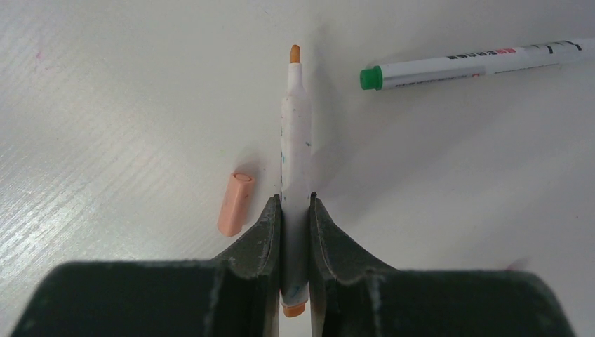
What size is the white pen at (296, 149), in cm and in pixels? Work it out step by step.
True span ≈ 10.9 cm
Edges: (296, 45), (296, 315)
Apparent span = 315 - 45 = 270 px
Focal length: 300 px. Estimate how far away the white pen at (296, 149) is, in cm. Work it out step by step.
Distance = focal length · true span / apparent span = 300 · 10.9 / 270 = 12.1 cm
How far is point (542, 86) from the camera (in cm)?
14.5
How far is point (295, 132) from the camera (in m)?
0.118
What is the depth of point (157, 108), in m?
0.135
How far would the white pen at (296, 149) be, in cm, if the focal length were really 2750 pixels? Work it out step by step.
Distance = focal length · true span / apparent span = 2750 · 10.9 / 270 = 111.0 cm
